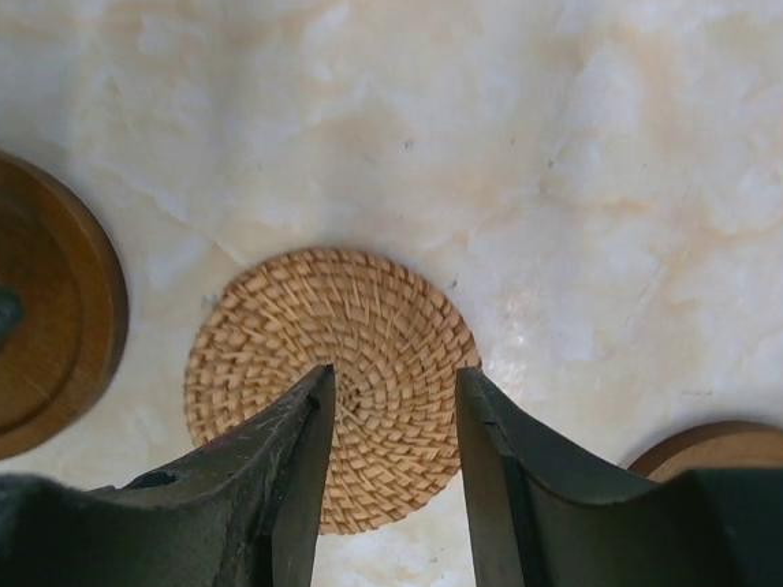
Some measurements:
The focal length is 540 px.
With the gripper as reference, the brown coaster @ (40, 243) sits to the left.
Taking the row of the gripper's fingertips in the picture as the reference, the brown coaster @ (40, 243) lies above it.
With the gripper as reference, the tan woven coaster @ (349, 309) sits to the left.
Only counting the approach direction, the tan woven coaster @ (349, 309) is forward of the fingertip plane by 0.037 metres.
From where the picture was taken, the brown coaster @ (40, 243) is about 0.173 metres away.
